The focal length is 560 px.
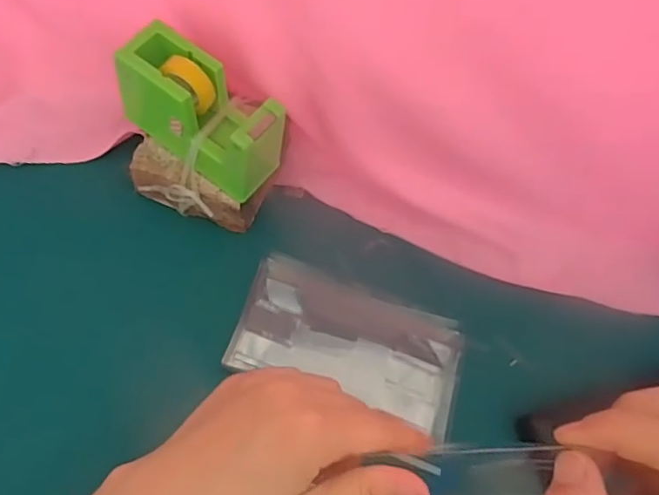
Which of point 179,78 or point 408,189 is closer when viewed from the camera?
point 179,78

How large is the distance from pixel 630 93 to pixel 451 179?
13.8 cm

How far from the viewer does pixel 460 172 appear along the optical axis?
0.48 metres

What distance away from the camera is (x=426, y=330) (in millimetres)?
472

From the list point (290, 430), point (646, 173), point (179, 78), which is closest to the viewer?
point (290, 430)

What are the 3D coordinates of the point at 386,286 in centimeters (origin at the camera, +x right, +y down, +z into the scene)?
(4.7, 3.4, 50.6)

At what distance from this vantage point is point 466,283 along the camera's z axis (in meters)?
0.50

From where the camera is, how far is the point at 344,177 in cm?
52.7

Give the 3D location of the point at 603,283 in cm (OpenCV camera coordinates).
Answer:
(23.0, 3.1, 52.1)

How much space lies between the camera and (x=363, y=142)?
46.1 centimetres

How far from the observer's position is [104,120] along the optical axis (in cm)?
48.0

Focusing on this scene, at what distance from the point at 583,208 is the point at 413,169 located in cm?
14.3

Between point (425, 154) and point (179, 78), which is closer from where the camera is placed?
point (179, 78)

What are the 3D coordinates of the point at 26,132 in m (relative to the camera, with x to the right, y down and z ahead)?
(-0.276, -0.105, 0.474)

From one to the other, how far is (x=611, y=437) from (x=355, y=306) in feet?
0.91

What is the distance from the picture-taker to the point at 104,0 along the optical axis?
0.43 metres

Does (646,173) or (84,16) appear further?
(646,173)

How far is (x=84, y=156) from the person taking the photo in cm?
48.7

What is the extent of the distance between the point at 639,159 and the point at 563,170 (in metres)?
0.06

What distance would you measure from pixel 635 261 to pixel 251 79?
361 millimetres

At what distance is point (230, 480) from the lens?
21.5cm

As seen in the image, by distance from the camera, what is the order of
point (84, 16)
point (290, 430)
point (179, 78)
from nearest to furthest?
point (290, 430) < point (179, 78) < point (84, 16)

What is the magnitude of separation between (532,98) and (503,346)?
0.652 feet
